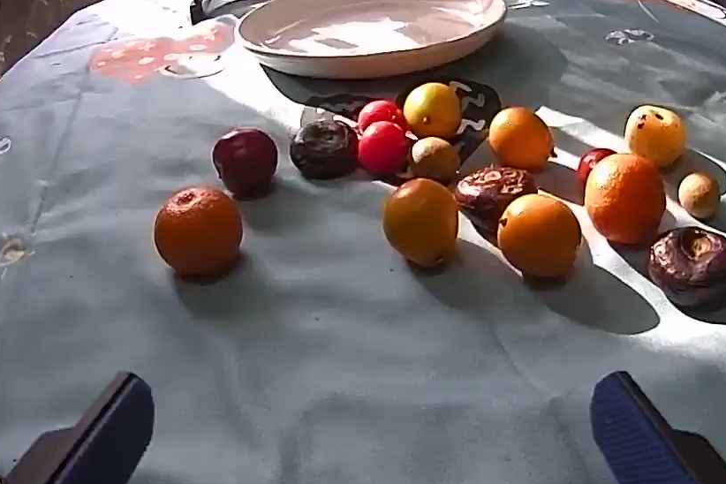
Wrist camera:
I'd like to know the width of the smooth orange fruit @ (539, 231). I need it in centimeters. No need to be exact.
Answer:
4 centimeters
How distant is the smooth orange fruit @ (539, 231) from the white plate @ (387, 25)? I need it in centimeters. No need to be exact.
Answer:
37 centimeters
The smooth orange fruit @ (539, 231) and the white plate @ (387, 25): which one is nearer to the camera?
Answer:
the smooth orange fruit
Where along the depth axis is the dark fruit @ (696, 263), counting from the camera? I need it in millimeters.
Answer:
213 millimeters
